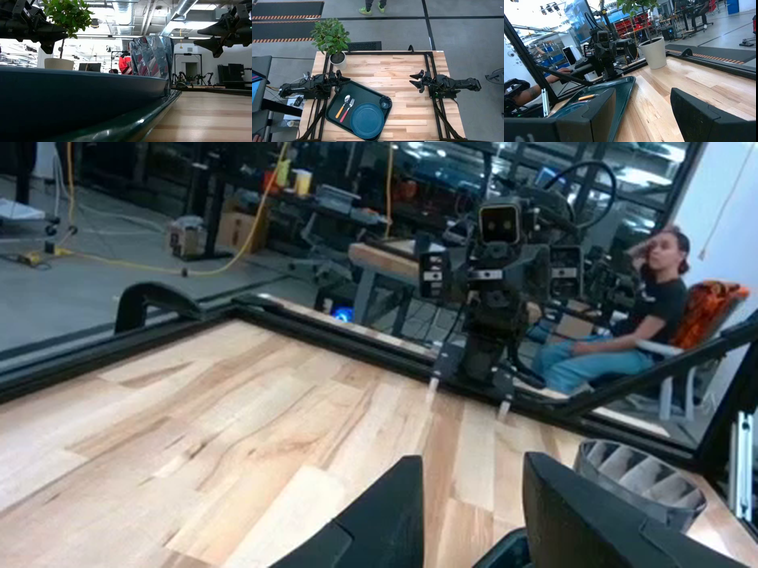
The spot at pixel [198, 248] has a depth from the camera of 4.42 metres.
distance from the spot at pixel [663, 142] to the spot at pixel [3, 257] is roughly 4.80 metres
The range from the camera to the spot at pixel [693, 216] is 4.00 metres.
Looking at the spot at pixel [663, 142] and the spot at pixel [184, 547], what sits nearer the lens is the spot at pixel [184, 547].
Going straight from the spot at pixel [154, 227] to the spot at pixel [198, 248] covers 0.81 metres.
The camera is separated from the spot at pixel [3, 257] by 3.45 metres.
